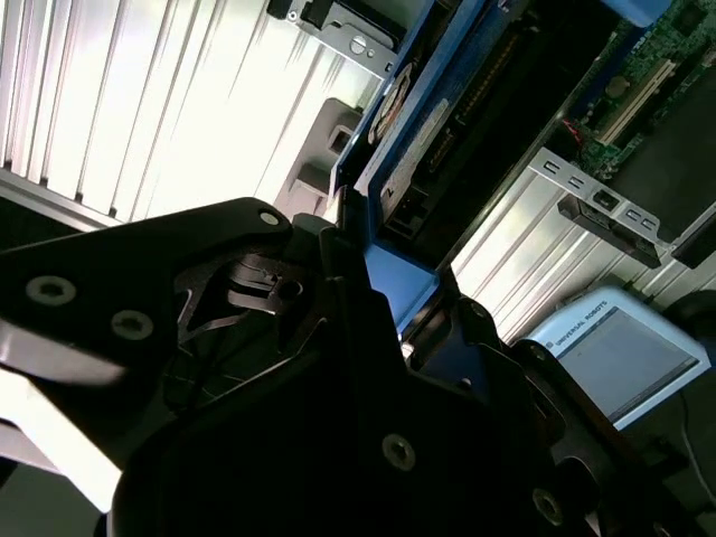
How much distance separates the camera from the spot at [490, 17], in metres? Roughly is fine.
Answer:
Looks like 0.12 metres.
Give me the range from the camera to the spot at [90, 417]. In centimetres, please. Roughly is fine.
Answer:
Maybe 6 centimetres.
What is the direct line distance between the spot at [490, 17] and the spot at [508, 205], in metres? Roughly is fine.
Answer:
Close to 0.40 metres.
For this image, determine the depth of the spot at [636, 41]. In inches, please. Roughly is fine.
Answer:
Roughly 15 inches from the viewpoint.
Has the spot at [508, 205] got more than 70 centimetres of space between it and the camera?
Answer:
nope
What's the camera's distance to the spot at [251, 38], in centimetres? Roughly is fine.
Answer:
Looks like 42 centimetres.
